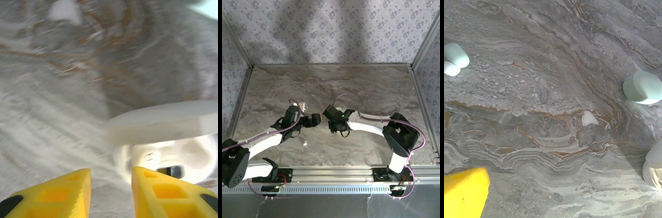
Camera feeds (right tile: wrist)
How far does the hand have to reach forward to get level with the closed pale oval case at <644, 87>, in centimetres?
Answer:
14.8 cm
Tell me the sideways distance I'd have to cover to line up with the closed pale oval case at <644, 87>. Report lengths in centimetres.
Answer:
right 8.6 cm
